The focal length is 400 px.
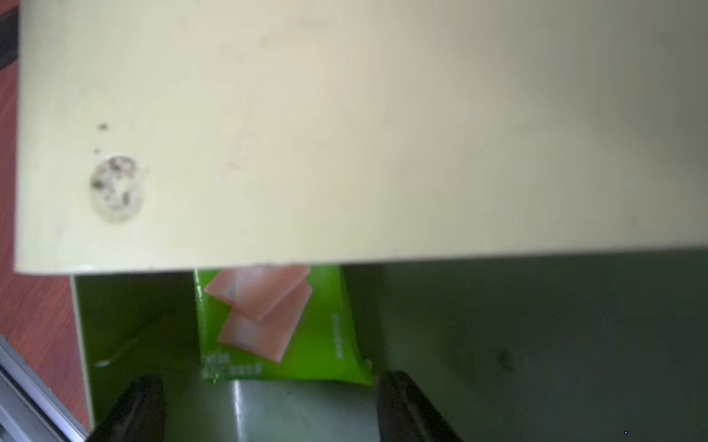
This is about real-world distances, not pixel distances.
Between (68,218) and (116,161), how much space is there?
12 mm

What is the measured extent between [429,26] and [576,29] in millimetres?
18

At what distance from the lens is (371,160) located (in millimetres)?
56

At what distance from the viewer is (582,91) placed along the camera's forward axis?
55mm

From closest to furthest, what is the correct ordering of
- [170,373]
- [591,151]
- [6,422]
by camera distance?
1. [591,151]
2. [170,373]
3. [6,422]

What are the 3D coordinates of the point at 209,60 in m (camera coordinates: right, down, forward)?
(-0.022, -0.023, 0.056)

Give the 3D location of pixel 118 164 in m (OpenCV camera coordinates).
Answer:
(-0.037, -0.008, 0.057)

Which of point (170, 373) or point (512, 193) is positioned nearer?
point (512, 193)

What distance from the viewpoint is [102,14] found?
0.056m

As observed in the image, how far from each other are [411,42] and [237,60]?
0.025 metres

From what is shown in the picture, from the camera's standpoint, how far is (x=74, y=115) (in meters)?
0.057

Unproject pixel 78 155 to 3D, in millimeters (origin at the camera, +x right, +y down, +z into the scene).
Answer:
(-44, -10, 57)

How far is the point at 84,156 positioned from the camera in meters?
0.057

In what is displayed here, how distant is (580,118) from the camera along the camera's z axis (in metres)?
0.055

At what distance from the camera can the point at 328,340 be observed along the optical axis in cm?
11.3

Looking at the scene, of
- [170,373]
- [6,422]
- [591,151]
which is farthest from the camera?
[6,422]

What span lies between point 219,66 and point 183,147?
1.3cm

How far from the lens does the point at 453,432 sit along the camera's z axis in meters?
0.084

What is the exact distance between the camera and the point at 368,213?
0.183 feet

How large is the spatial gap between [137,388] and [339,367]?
0.174 feet

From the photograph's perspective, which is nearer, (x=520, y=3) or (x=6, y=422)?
(x=520, y=3)

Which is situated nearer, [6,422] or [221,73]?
[221,73]
